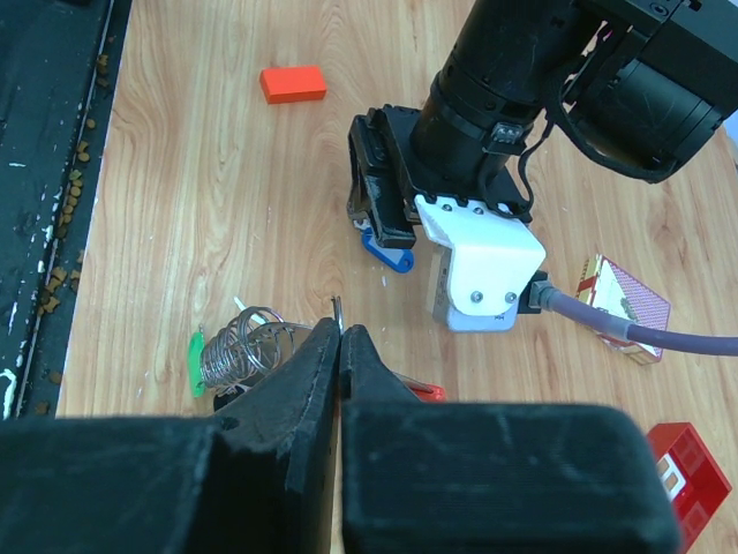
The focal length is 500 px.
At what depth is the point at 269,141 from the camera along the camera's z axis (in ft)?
1.281

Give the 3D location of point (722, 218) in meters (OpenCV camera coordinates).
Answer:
(0.420, -0.069, 0.588)

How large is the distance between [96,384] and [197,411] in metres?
0.062

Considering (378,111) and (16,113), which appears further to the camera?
(16,113)

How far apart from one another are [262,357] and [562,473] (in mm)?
275

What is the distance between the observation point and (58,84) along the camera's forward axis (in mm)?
341

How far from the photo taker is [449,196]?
0.894ft

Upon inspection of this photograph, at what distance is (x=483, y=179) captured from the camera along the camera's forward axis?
10.73 inches

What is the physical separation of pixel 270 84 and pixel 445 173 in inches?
7.71

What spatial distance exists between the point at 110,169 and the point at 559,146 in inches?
16.70

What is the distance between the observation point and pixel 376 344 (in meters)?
0.374

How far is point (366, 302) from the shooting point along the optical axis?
38.1 cm

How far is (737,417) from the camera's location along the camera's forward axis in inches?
19.54

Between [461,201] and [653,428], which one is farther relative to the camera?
[653,428]

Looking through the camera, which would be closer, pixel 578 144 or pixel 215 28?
pixel 578 144

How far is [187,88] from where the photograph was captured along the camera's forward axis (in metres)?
0.378

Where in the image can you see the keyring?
(338, 307)

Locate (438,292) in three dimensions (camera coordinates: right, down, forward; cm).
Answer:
(3.4, 0.8, 24.3)
